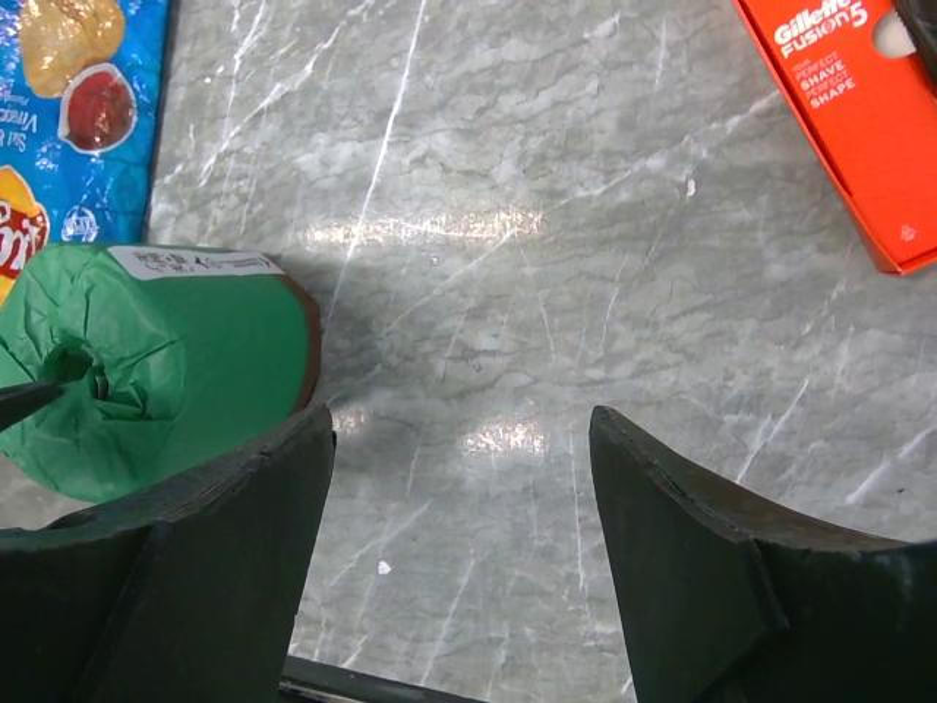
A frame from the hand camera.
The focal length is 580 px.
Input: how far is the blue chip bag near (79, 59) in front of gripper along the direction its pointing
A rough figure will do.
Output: Estimated 11 inches.
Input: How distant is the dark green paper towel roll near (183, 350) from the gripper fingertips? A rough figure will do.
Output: The gap is 5 inches.
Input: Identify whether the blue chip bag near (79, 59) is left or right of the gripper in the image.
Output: That's left.
